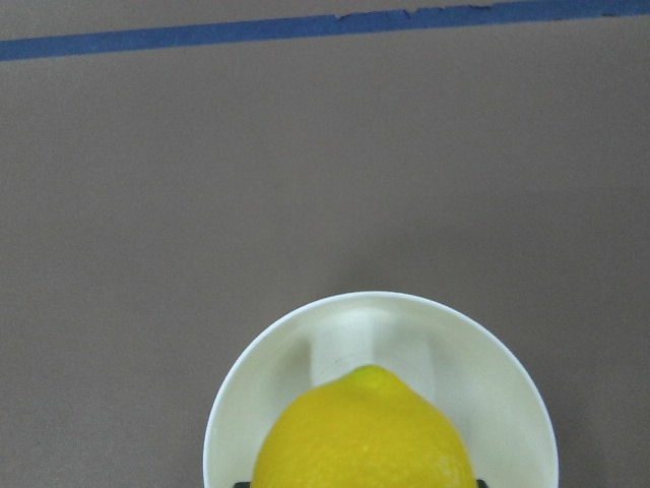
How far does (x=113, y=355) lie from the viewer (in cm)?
21.6

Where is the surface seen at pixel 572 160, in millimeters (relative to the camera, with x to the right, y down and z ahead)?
(109, -38, 207)

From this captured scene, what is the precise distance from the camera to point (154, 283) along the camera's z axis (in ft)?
0.709

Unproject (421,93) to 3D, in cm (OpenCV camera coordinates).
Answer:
(4.4, -6.9, 21.2)

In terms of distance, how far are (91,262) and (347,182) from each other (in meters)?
0.124

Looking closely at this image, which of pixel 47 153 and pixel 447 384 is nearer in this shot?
pixel 447 384

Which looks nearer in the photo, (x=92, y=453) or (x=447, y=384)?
(x=447, y=384)

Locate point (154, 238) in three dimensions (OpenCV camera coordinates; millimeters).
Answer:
(-78, -4, 217)

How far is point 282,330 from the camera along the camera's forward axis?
0.586ft

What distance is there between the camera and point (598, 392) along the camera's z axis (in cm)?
20.3

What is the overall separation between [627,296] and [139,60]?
243 millimetres

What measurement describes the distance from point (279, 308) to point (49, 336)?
108 mm

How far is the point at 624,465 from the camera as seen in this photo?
200mm

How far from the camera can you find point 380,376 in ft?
0.556

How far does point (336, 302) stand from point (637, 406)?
139mm

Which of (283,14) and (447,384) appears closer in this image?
(447,384)

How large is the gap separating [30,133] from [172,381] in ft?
0.440

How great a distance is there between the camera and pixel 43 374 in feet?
0.714

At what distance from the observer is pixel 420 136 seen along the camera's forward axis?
0.211 meters

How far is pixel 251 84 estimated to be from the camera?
217 mm

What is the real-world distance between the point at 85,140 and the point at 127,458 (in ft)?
0.484
